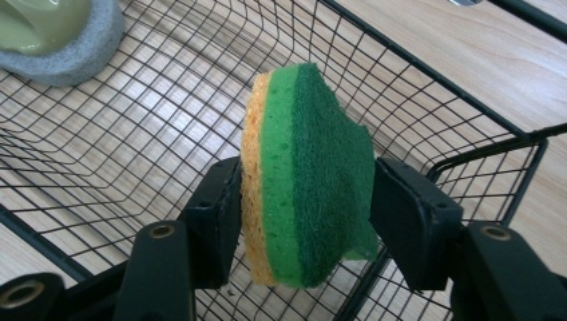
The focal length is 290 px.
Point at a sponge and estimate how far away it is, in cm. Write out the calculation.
Position in the image: (62, 68)
Edge pixels: (24, 76), (123, 20)
Size in the image = √((123 − 24)² + (76 − 20)²) = 114 px
True size ≈ 6.8 cm
Distance = focal length × true size ÷ size in the image = 290 × 6.8 ÷ 114 = 17.3 cm
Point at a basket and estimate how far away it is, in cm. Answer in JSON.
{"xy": [112, 143], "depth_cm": 18.5}
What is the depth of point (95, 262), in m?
0.170
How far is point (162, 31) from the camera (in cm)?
20.4
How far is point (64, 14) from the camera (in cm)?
16.8
